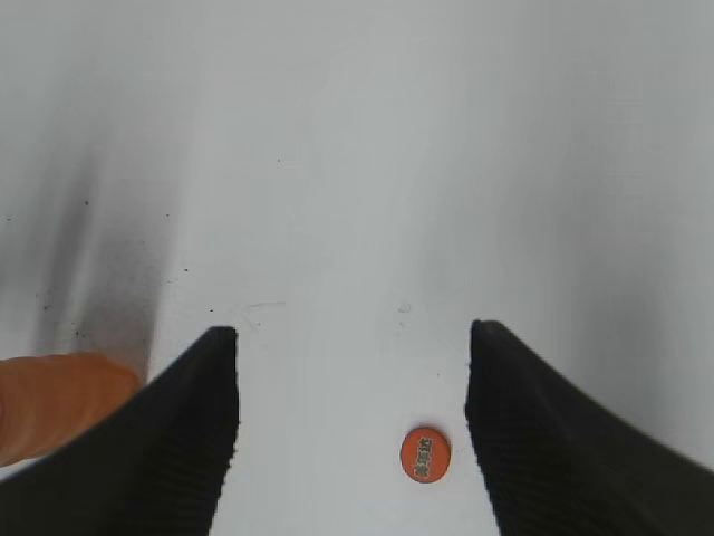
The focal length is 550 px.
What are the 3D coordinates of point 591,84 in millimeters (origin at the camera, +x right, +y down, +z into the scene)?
(145, -102, 345)

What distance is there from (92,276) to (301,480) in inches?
8.55

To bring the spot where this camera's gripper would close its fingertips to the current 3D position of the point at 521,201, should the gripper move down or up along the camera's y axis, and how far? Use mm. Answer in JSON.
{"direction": "up", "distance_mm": 55}

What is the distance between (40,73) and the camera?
456mm

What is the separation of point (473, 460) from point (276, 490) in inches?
5.05

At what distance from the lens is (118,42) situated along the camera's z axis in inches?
17.34

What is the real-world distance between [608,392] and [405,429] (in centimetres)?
12.1

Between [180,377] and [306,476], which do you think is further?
[306,476]

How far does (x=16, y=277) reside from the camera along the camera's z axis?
43.3 cm

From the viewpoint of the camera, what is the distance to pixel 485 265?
344 millimetres

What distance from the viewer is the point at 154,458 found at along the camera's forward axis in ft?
0.243

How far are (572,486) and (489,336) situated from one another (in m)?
0.041

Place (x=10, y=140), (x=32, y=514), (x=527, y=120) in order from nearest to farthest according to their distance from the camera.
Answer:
(x=32, y=514), (x=527, y=120), (x=10, y=140)

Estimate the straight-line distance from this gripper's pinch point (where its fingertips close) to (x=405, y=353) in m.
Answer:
0.233

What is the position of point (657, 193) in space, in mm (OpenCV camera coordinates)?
(176, -32, 326)

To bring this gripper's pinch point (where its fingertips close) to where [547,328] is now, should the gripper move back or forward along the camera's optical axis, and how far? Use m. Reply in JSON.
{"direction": "forward", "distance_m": 0.209}

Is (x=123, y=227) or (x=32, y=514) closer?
(x=32, y=514)

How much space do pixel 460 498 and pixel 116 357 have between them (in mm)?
255

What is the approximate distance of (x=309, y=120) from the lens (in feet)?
1.278

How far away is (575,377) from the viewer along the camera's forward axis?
0.322 m

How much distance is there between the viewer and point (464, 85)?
36.5cm

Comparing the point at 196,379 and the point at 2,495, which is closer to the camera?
the point at 2,495

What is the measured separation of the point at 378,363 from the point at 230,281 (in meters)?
0.120

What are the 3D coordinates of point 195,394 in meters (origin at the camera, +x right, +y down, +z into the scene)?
(-0.027, 0.024, 0.091)

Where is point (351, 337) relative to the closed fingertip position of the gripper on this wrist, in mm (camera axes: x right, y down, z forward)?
(-4, 33, 237)

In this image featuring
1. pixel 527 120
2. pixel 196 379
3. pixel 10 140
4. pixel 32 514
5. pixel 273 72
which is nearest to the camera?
pixel 32 514

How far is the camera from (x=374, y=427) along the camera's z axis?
34.6 cm
